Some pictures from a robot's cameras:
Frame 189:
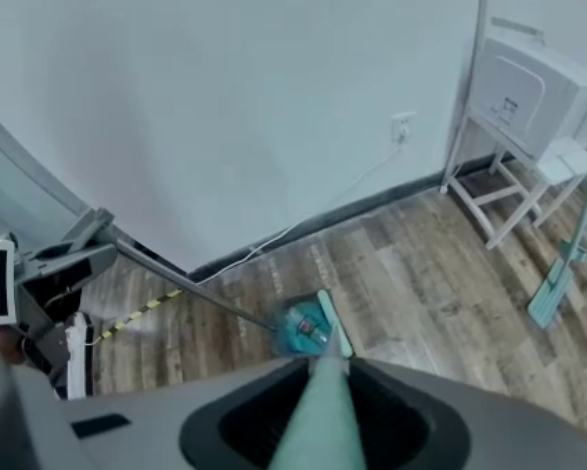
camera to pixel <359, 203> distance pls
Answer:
That's 86.3 cm.
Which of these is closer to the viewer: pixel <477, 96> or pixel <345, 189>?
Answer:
Pixel <477, 96>, I think.
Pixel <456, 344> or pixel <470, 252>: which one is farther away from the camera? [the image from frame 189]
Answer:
The more distant is pixel <470, 252>.
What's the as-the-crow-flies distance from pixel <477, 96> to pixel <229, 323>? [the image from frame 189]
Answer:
I'd say 123.1 cm.
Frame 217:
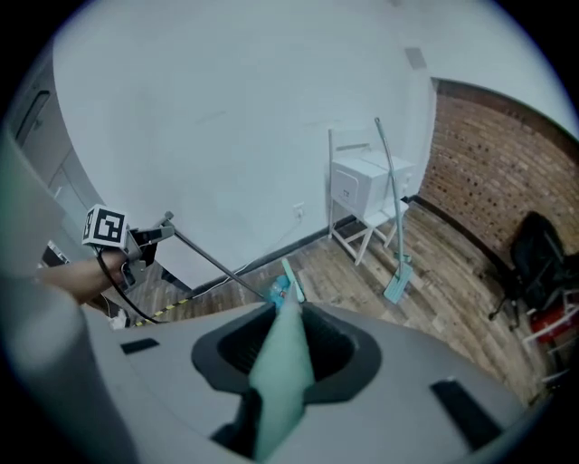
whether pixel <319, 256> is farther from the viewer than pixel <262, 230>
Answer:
Yes
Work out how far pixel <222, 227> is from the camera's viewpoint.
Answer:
Close to 77.3 cm.
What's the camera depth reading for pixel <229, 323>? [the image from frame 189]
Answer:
Roughly 84.9 cm.
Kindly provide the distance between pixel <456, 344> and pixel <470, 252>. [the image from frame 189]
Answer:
Around 37.5 cm, point to point.
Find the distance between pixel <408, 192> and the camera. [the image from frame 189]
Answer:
It's about 86.8 cm away.
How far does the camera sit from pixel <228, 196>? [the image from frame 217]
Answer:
Roughly 68.7 cm.
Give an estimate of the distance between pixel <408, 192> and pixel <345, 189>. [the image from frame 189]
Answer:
I get 33.1 cm.
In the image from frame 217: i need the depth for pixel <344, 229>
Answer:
Approximately 125.6 cm.
